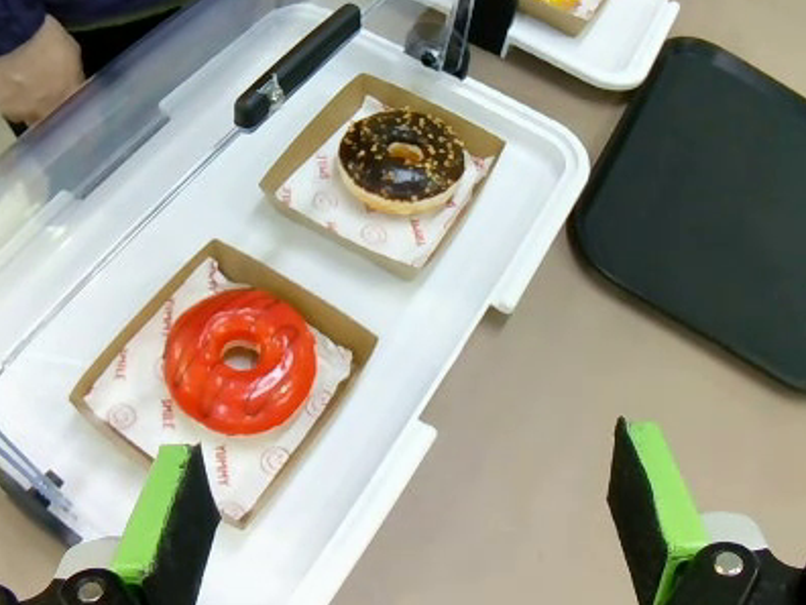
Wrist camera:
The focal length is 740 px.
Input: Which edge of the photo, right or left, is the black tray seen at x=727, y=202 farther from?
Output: left
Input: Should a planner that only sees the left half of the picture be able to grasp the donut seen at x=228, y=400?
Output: yes
